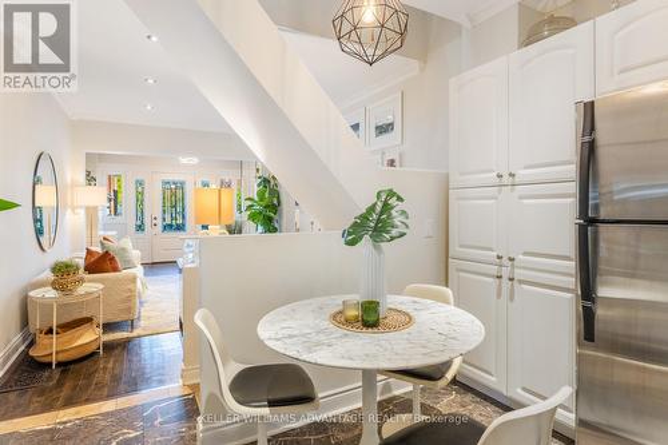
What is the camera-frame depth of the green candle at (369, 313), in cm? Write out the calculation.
Opposite edges: (370, 299), (370, 328)
Real span across the view ≈ 12.3 cm
Span in the image = 328 − 299 = 29 px
Focal length ≈ 370 px
Distance from the camera = focal length × real span / span in the image = 370 × 12.3 / 29 = 156.9 cm
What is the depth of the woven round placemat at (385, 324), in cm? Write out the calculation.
Opposite edges: (330, 322), (413, 319)
Real span across the view ≈ 36.8 cm
Span in the image = √((413 − 330)² + (322 − 319)²) = 83 px
Distance from the camera = focal length × real span / span in the image = 370 × 36.8 / 83 = 164.0 cm
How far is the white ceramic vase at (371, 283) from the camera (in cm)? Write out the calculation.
Opposite edges: (378, 243), (380, 317)
Real span across the view ≈ 34.0 cm
Span in the image = √((380 − 378)² + (317 − 243)²) = 74 px
Distance from the camera = focal length × real span / span in the image = 370 × 34.0 / 74 = 170.0 cm
